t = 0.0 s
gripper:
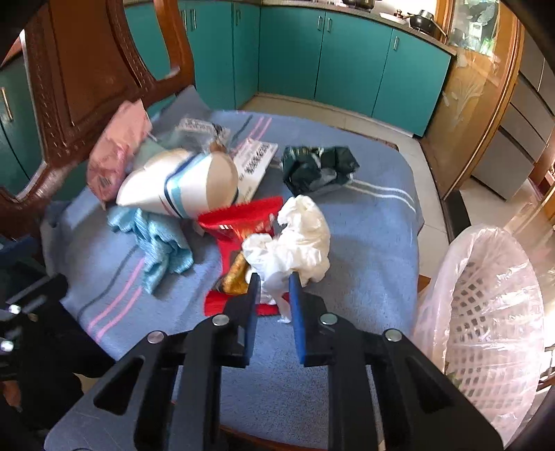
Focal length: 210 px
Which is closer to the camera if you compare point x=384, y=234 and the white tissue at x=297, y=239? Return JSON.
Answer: {"result": "white tissue at x=297, y=239"}
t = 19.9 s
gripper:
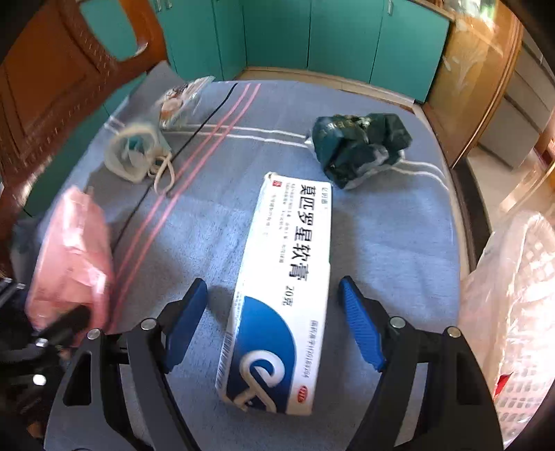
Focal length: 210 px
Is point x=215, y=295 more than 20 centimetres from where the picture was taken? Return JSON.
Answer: {"result": false}
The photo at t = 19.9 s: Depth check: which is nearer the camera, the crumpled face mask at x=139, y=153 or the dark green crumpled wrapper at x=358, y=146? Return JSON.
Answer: {"result": "dark green crumpled wrapper"}
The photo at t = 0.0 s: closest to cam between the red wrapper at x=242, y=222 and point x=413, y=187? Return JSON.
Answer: {"result": "red wrapper at x=242, y=222"}
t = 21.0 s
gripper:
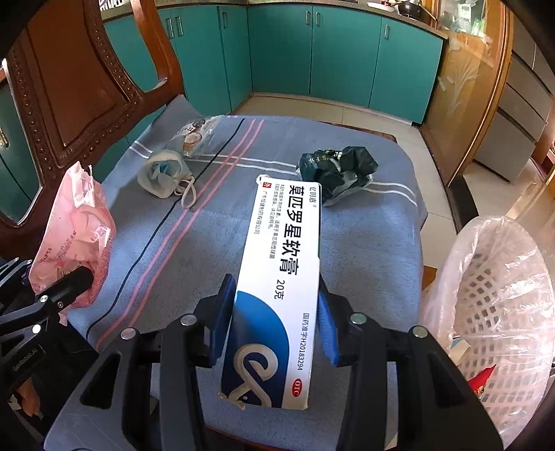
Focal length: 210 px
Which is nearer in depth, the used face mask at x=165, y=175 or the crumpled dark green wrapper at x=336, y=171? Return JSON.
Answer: {"result": "crumpled dark green wrapper"}
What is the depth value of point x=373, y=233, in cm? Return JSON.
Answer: {"result_cm": 18.5}
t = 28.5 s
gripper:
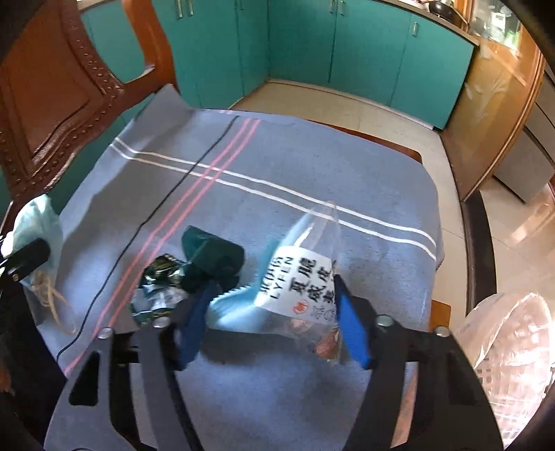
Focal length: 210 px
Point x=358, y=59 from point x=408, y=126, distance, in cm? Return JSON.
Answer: {"result_cm": 51.9}
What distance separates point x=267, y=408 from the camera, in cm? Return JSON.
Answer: {"result_cm": 10.0}
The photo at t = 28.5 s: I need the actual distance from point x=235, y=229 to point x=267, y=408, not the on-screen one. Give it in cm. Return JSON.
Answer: {"result_cm": 14.1}
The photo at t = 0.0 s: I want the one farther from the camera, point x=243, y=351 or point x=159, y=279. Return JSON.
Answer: {"result": "point x=159, y=279"}
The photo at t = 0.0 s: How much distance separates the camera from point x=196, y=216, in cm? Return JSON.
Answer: {"result_cm": 15.0}
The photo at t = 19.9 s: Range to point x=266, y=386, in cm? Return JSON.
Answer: {"result_cm": 7.5}
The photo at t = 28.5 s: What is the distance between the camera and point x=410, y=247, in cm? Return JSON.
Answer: {"result_cm": 15.3}
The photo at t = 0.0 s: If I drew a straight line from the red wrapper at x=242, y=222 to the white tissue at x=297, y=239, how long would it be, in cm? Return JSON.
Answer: {"result_cm": 4.3}
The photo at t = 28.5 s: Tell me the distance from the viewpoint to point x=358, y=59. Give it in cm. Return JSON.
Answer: {"result_cm": 92.6}
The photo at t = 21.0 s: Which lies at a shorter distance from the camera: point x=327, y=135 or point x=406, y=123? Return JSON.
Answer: {"result": "point x=327, y=135"}
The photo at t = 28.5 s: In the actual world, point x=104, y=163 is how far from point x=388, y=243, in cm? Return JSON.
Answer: {"result_cm": 37.7}
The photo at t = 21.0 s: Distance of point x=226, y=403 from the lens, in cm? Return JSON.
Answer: {"result_cm": 10.7}
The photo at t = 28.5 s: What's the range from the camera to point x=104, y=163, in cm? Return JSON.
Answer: {"result_cm": 23.6}
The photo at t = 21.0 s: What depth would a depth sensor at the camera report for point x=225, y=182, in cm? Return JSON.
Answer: {"result_cm": 24.0}
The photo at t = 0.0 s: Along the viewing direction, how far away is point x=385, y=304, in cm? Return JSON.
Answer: {"result_cm": 14.8}
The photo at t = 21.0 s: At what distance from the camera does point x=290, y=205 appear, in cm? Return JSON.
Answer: {"result_cm": 12.4}
